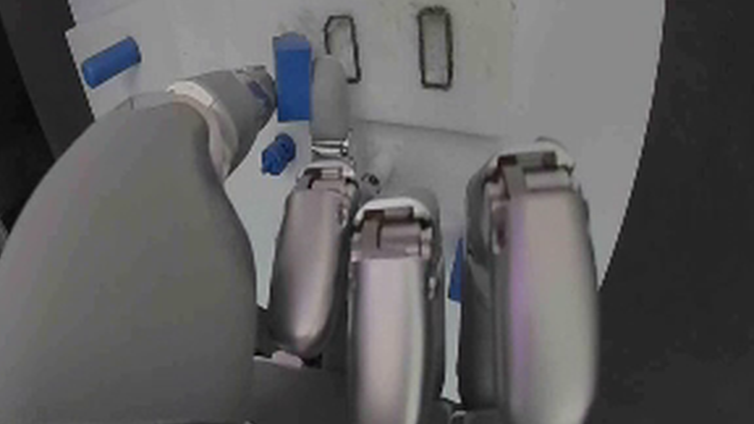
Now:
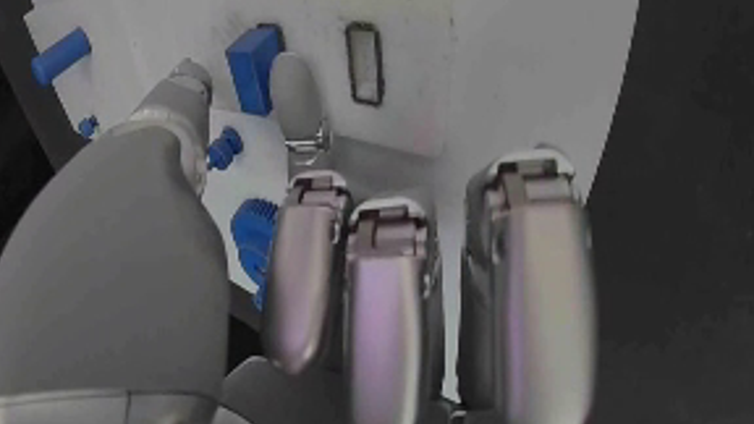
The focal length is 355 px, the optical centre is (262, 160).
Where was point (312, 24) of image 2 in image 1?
[385, 13]
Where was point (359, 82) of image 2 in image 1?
[429, 67]
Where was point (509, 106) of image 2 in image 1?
[564, 82]
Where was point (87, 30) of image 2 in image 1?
[138, 38]
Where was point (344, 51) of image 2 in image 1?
[415, 36]
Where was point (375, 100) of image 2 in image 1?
[444, 84]
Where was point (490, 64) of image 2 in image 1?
[547, 43]
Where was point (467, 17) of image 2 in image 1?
[525, 0]
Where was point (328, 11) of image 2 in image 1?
out of view
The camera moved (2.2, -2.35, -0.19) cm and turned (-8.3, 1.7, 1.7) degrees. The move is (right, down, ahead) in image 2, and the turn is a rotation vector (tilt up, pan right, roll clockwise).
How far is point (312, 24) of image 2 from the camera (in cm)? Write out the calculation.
Same point in image 1: (385, 13)
Lens distortion: too large to triangulate
Estimated depth: about 11.2 cm
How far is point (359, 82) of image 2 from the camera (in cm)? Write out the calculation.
Same point in image 1: (429, 67)
Lens distortion: too large to triangulate
Estimated depth: about 11.3 cm
